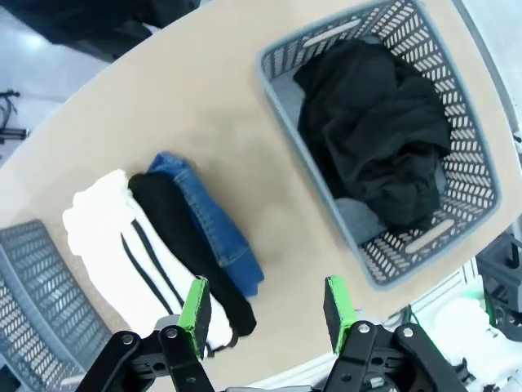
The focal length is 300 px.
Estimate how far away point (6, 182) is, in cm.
40.9
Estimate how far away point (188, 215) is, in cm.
33.4
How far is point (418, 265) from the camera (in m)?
0.31
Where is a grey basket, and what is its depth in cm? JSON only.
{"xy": [390, 257], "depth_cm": 36.2}
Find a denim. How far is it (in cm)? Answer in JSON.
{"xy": [231, 248], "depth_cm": 37.6}
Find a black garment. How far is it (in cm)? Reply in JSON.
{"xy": [160, 198], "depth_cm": 31.3}
